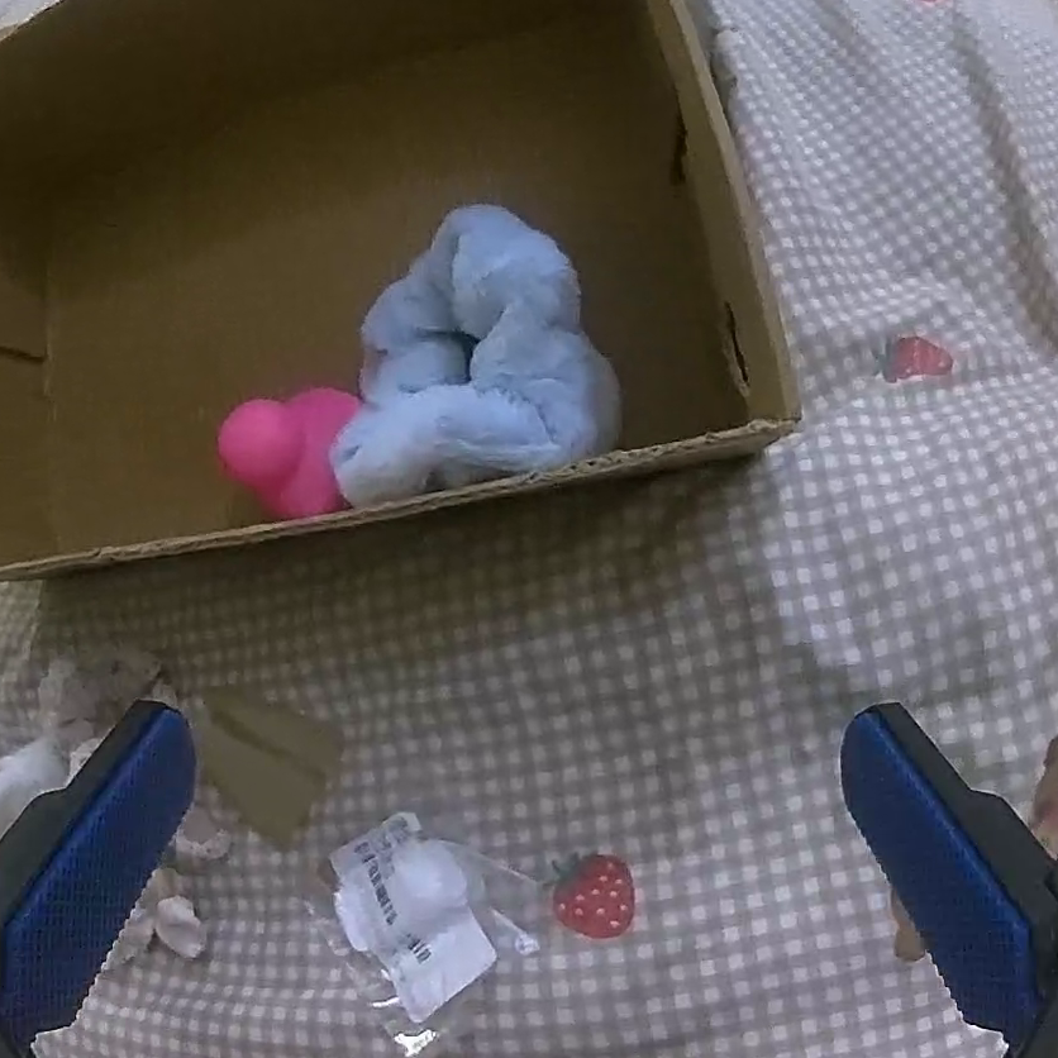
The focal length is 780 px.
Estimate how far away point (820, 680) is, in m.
0.180
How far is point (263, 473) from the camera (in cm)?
23.2
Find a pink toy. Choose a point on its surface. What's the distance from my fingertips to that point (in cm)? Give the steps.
Where the fingertips would meet: pixel (530, 705), depth ≈ 12.9 cm
Pink toy: pixel (273, 443), depth ≈ 23.0 cm
Ahead = object depth - fingertip depth = 23.0 - 12.9 = 10.1 cm
Right of the fingertips ≈ -7.8 cm
Down from the fingertips ≈ -5.1 cm
Total distance = √(ahead² + right² + down²) = √(10.1² + (-7.8)² + (-5.1)²) = 13.7 cm
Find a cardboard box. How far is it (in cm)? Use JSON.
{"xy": [147, 209], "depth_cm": 29.2}
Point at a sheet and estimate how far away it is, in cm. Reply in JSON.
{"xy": [1005, 449], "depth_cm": 18.9}
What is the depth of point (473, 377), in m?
0.212
